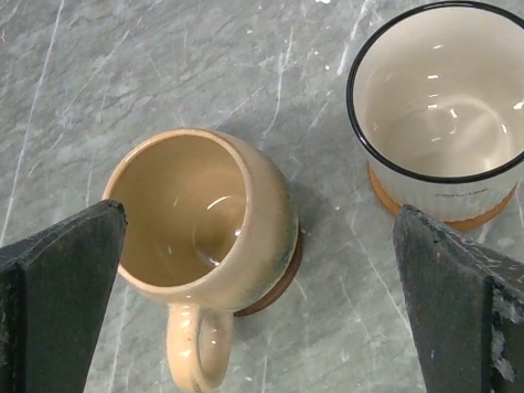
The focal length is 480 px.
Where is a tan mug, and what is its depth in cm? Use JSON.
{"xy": [196, 187], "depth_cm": 29.8}
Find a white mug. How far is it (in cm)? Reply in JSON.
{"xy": [460, 84], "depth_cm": 26.7}
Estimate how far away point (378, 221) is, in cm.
30.1
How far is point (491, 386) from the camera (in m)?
0.082
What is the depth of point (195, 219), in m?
0.310
